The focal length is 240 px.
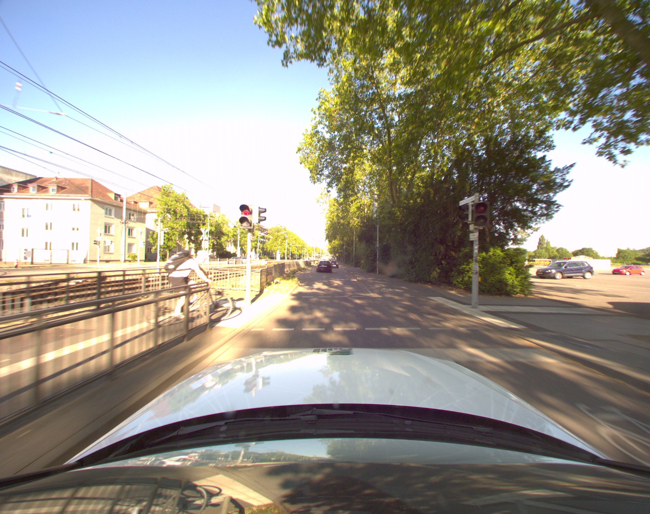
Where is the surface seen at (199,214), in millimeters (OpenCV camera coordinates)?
(-31302, -9831, 58742)

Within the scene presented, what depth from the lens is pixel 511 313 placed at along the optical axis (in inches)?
267

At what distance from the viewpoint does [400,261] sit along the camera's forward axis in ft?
53.9

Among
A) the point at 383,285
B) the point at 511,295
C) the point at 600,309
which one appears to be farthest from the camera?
the point at 383,285

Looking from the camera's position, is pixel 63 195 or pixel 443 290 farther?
pixel 63 195

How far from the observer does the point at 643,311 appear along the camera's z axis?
7281 mm

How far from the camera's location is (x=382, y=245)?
90.8ft

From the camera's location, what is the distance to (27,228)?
37528 mm

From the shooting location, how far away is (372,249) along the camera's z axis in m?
28.4

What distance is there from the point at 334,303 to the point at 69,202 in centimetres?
5069

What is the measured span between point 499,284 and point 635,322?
4363 millimetres

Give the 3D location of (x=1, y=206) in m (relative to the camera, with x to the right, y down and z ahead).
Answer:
(-51.46, -7.58, 38.12)

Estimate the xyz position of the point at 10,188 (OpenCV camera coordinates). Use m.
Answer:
(-52.62, -10.83, 40.10)

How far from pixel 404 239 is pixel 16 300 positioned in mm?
15902

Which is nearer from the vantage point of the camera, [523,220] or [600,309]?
[600,309]

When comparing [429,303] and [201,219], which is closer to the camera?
[429,303]

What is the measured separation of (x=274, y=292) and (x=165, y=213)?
4990cm

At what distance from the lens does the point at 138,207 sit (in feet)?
157

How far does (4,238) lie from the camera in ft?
123

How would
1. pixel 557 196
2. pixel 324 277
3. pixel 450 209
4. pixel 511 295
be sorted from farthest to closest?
pixel 324 277
pixel 450 209
pixel 511 295
pixel 557 196

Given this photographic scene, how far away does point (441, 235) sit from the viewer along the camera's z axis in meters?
12.7

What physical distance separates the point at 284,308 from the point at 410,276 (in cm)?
966

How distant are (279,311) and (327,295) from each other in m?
3.46
